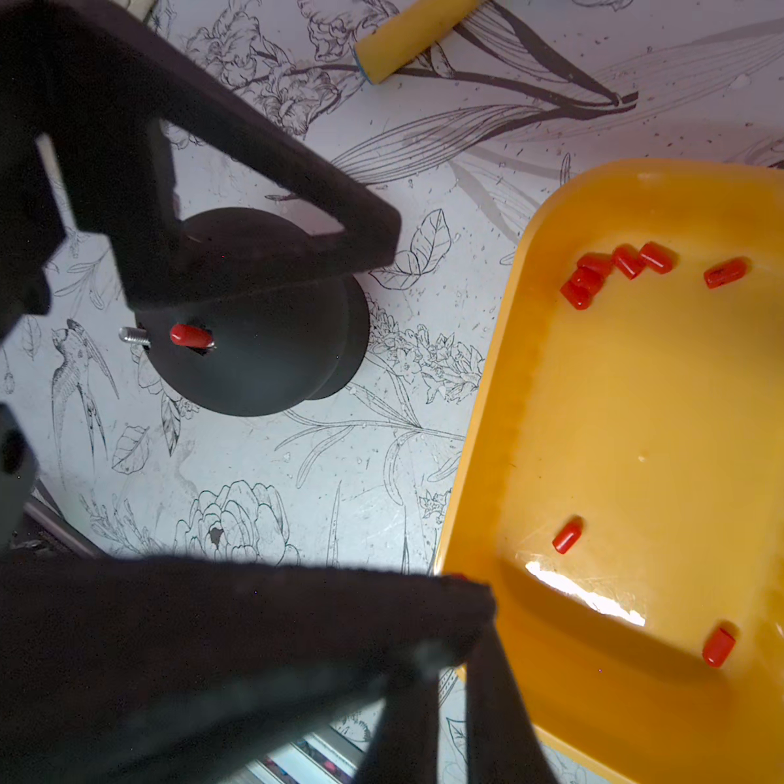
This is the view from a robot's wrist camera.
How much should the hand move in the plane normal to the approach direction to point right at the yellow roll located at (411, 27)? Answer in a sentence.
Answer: It's 2.8 cm left and 15.4 cm up.
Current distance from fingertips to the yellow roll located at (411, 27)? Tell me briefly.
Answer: Something like 33.5 cm.
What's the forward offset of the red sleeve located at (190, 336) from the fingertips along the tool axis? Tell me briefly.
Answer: About 13.7 cm along the axis.
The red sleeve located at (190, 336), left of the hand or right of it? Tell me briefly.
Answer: Left.
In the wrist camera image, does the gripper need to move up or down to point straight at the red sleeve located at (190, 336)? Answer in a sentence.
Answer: I'd say up.
